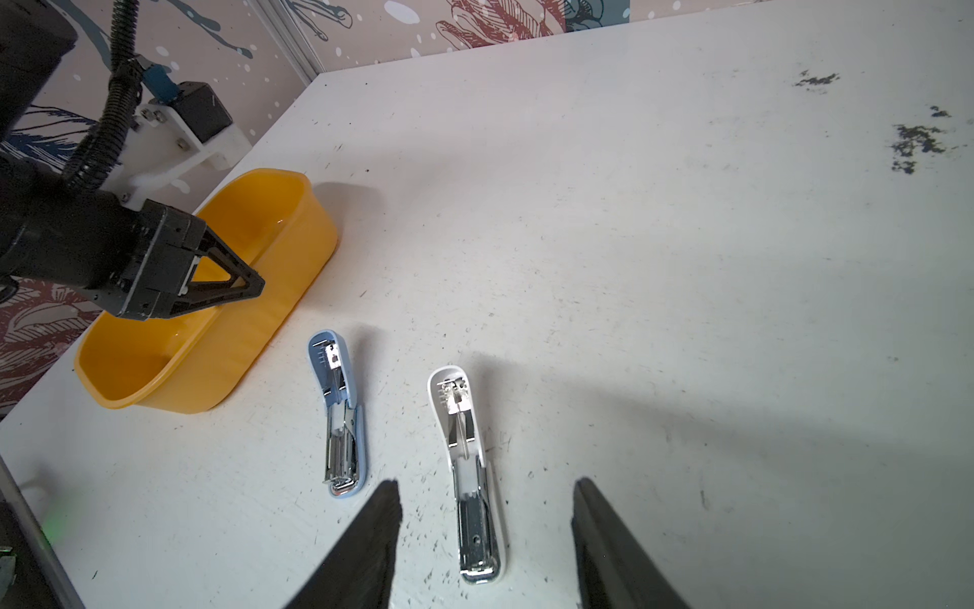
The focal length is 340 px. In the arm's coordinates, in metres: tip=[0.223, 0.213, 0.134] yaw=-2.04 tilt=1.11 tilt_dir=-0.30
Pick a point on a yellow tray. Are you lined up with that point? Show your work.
Yellow tray: pixel (170, 364)
Where the gripper would land if lowered vertically: (555, 524)
Error right in the picture ≈ -0.272 m
Error up in the picture ≈ 0.103 m
Picture right, in the arm's axes = (cos(yaw), sin(yaw)) = (cos(-2.04), sin(-2.04)) = (-0.452, -0.892)
Picture up, in the arm's axes = (-sin(yaw), cos(yaw)) = (0.892, -0.452)
Move = error right × picture right + error up × picture up = -0.272 × (-0.452, -0.892) + 0.103 × (0.892, -0.452) = (0.215, 0.196) m
New position = tip + move = (0.223, 0.213) + (0.215, 0.196) = (0.438, 0.409) m
Length of the move = √(0.215² + 0.196²) = 0.291 m
Lined up (within 0.02 m)? 0.291 ≥ 0.02, so no
